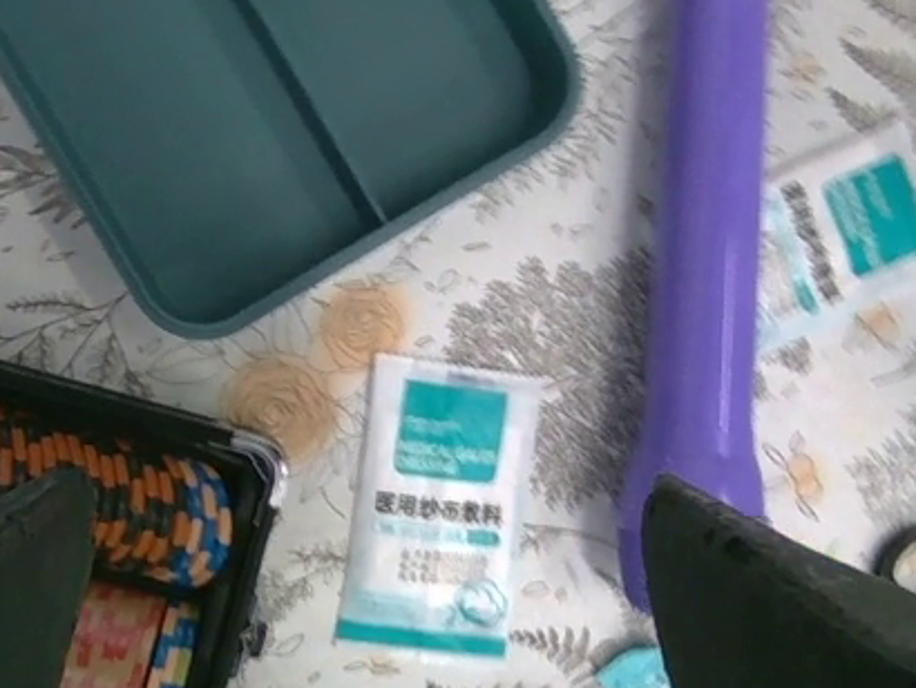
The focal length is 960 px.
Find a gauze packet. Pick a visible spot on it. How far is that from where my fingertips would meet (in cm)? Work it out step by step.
Where the fingertips would meet: pixel (358, 486), depth ≈ 14.9 cm
Gauze packet: pixel (450, 412), depth ≈ 32.8 cm
Forward = object depth - fingertip depth = 32.8 - 14.9 = 17.9 cm
Right of the fingertips ≈ 2.8 cm
Down from the fingertips ≈ -0.3 cm
Straight-line distance = √(forward² + right² + down²) = √(17.9² + 2.8² + (-0.3)²) = 18.1 cm
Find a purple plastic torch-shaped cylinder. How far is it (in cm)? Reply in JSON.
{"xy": [700, 345], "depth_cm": 30.1}
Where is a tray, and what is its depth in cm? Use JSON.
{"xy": [260, 14], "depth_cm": 29.8}
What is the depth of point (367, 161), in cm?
32.2
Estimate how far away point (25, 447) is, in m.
0.284
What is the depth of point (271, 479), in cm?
29.0
